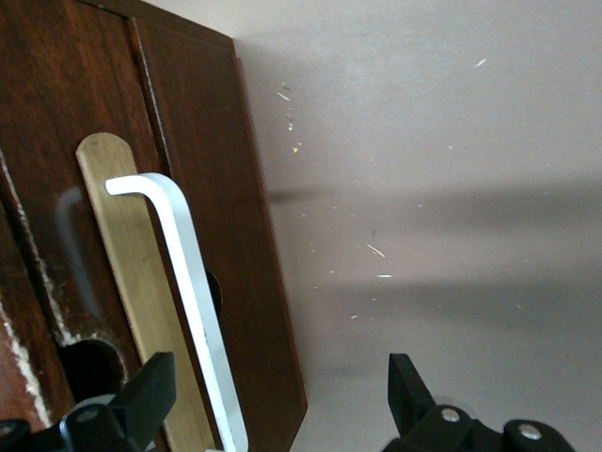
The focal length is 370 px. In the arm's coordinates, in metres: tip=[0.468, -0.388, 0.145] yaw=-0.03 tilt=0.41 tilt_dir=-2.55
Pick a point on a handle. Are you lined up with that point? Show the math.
Handle: at (193, 283)
Spot straight below the gripper: (352, 249)
Error right in the image: about -0.040 m
Error up in the image: about 0.037 m (measured in the arm's xy plane; from this camera angle, the point appears below the landing spot)
Image right, in the arm's axes = (cos(yaw), sin(yaw)) = (cos(-0.03), sin(-0.03)) = (1.000, -0.030)
Image up, in the arm's axes = (-sin(yaw), cos(yaw)) = (0.030, 1.000)
Move = error right * image right + error up * image up = -0.040 * (1.000, -0.030) + 0.037 * (0.030, 1.000) = (-0.039, 0.038) m
Goal = tip + move = (0.468, -0.388) + (-0.039, 0.038) = (0.429, -0.350) m
Length of the move = sqrt((-0.039)^2 + 0.038^2) = 0.054 m
Lined up (within 0.02 m)? 0.054 >= 0.02, so no
